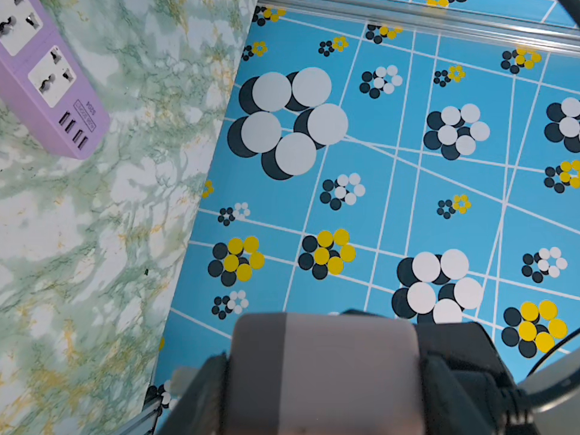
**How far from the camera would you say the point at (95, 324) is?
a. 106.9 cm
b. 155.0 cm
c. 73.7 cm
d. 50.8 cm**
d. 50.8 cm

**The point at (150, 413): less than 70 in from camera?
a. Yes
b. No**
a. Yes

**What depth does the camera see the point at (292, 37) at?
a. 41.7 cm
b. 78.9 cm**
b. 78.9 cm

